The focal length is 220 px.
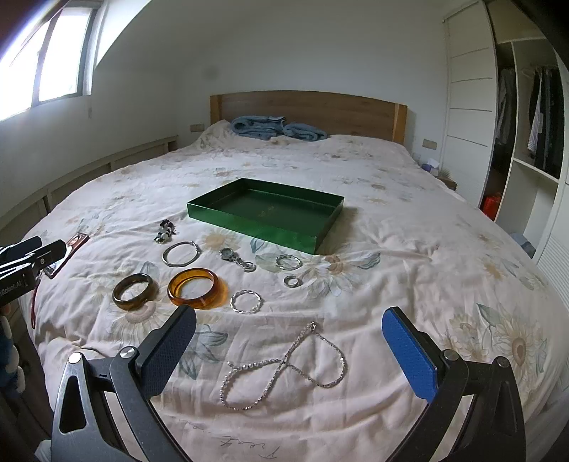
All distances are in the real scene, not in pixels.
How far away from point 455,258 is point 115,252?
679mm

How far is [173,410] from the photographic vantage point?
0.143m

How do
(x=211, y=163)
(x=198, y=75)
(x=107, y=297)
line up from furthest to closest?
(x=198, y=75)
(x=211, y=163)
(x=107, y=297)

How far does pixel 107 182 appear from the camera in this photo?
0.681 m

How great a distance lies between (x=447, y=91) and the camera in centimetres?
133.8

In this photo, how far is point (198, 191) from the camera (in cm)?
60.0

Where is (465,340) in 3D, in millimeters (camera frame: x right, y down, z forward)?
(234, 131, 199)

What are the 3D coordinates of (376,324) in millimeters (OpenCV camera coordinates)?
(106, 100, 239)

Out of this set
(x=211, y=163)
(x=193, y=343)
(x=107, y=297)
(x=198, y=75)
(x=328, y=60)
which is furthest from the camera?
(x=198, y=75)

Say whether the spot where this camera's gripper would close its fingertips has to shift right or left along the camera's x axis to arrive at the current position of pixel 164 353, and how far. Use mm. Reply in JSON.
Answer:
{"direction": "left", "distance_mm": 51}

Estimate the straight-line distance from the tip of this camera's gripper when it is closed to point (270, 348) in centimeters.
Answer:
11.6

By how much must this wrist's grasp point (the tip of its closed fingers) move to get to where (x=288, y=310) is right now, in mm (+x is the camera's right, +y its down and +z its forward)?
(-2, 46, 129)

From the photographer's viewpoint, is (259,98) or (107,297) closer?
(107,297)

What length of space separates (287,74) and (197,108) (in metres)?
0.959

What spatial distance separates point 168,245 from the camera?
36.5 centimetres

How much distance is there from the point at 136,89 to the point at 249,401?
7.115 feet

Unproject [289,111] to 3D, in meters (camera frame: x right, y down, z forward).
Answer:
(0.000, -1.156, 1.687)

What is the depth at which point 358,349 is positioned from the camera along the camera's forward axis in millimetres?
213

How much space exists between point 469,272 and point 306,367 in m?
0.354

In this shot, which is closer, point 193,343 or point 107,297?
point 193,343

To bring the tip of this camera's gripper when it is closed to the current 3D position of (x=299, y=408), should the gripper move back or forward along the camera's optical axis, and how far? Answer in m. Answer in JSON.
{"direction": "forward", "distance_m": 0.034}

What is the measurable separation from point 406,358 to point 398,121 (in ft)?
6.896

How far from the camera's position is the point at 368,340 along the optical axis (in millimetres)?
221

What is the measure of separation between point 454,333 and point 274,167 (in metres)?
0.821

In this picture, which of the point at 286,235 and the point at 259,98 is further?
the point at 259,98

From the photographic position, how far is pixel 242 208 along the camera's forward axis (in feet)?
1.630

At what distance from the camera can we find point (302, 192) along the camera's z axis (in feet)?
1.794
